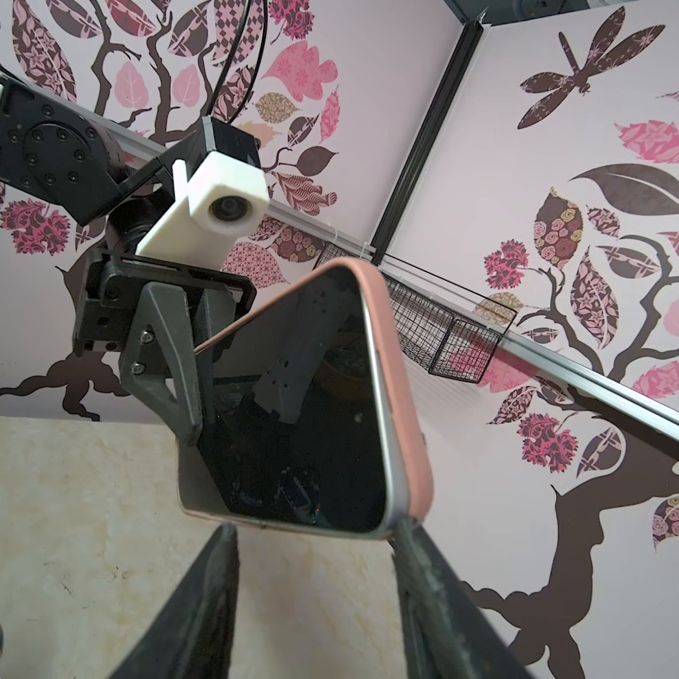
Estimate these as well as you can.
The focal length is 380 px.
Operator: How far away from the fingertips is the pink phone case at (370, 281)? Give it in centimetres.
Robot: About 6.5 cm from the pink phone case at (370, 281).
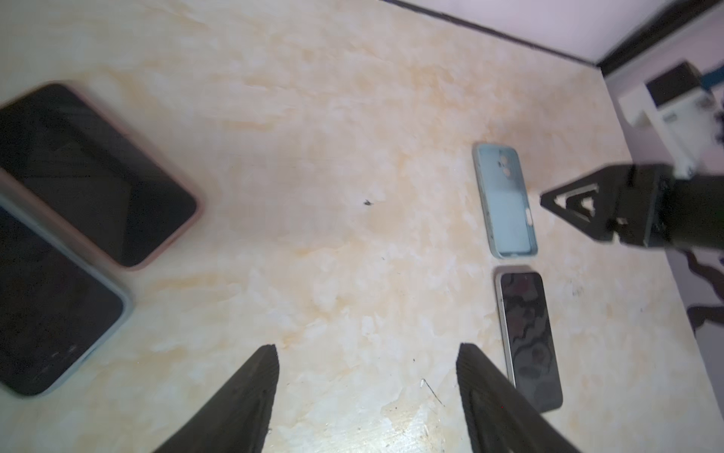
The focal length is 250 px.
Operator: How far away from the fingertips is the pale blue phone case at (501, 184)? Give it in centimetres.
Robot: About 33.7 cm from the pale blue phone case at (501, 184).
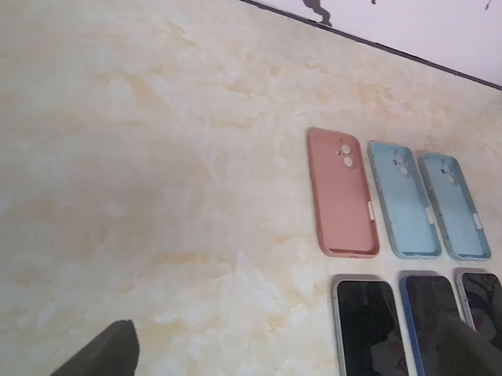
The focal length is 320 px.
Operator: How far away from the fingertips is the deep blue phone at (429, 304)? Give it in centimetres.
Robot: About 32.0 cm from the deep blue phone at (429, 304).
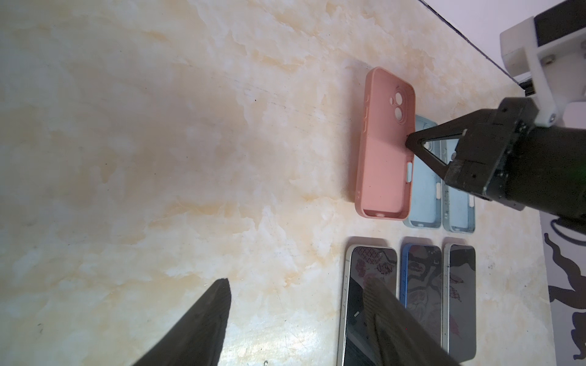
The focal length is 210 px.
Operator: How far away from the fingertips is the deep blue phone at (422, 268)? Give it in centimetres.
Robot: About 24.5 cm from the deep blue phone at (422, 268).
